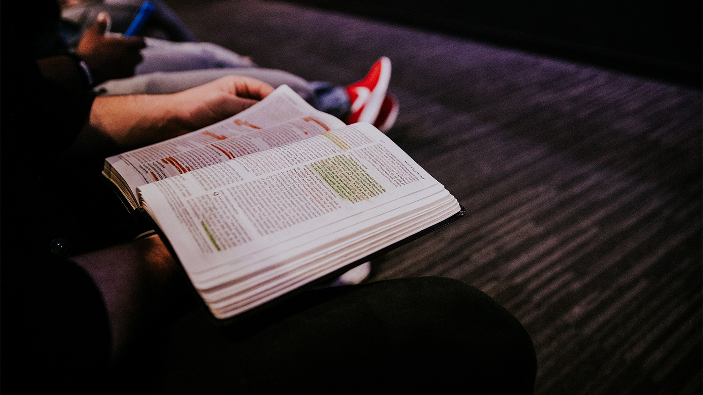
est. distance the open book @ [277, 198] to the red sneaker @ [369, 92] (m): 0.49
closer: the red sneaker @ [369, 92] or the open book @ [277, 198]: open book
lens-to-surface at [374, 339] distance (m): 0.27
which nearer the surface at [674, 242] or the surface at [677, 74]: surface at [674, 242]
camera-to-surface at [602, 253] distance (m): 0.57
